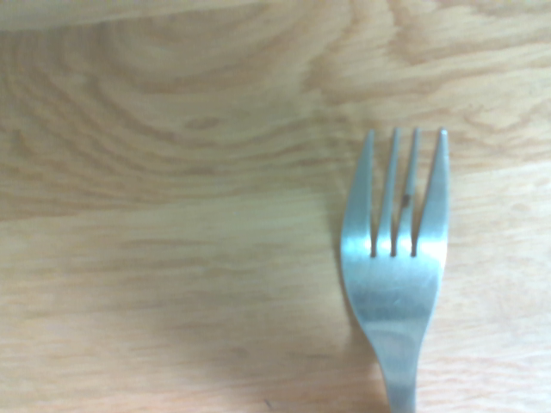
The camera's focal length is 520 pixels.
Question: Point column 166, row 375 is how far from point column 190, row 342? Answer in cm.
Answer: 1.1 centimetres.

Question: need distance point column 506, row 372 to point column 172, row 280
Answer in cm.
Answer: 9.5 centimetres.

Question: Tell me the distance between the camera and point column 172, row 280. Answer in cm.
Answer: 14.4 centimetres.

Question: Determine the distance from point column 49, row 379 to point column 427, row 190. Answer in cm.
Answer: 11.6 centimetres.

Question: From this vantage point, how far off is point column 49, row 379? Answer in cm.
Answer: 14.5 centimetres.

